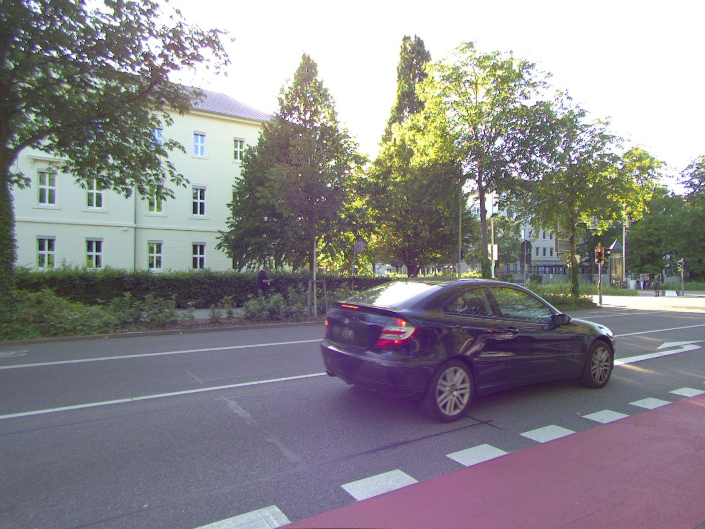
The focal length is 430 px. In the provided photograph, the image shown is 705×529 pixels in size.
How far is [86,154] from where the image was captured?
11706mm

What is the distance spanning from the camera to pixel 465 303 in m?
4.70

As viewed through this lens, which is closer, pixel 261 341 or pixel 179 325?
pixel 261 341

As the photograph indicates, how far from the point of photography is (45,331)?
10.1m

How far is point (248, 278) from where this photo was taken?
62.5 feet

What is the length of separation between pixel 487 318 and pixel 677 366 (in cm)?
437

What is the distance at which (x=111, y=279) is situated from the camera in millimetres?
16039

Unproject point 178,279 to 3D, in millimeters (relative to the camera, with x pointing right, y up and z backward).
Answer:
(-7063, -588, -17404)

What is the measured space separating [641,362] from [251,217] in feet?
60.5

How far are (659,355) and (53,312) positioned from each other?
43.9ft

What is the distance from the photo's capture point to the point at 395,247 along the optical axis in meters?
29.4

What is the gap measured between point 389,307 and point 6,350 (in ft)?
27.1

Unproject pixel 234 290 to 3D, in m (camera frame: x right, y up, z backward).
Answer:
(-5.12, -1.10, -18.59)

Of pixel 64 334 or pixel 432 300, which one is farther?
pixel 64 334

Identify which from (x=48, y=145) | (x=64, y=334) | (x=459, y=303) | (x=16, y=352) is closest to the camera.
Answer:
(x=459, y=303)

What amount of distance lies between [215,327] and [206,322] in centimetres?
36

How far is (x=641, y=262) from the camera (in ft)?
181

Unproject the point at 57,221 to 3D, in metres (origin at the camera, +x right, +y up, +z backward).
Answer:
(-18.91, 2.67, -27.25)

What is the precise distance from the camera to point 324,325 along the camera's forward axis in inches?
167

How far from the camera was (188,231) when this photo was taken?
105 ft

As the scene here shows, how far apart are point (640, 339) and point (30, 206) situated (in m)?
31.7

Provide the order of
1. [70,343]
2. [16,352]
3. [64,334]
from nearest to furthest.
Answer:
[16,352] → [70,343] → [64,334]

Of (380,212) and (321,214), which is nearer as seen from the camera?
(321,214)
